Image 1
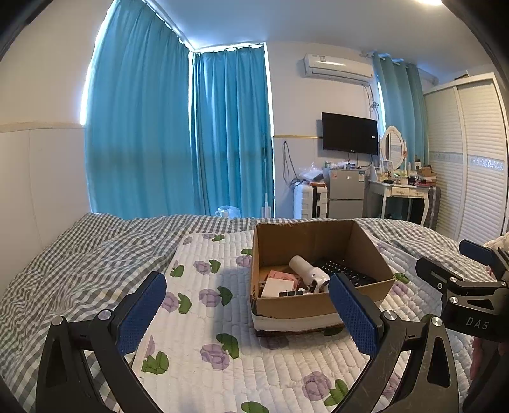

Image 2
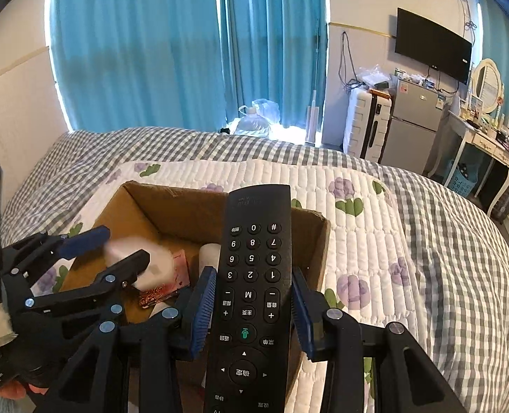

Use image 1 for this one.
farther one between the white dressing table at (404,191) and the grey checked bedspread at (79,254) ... the white dressing table
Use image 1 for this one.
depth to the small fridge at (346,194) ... 174.6cm
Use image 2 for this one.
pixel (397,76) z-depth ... 112.4cm
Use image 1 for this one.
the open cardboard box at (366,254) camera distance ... 31.6cm
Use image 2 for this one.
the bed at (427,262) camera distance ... 22.0cm
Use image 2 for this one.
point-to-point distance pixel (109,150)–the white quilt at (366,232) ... 58.1cm
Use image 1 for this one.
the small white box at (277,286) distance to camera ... 32.6cm
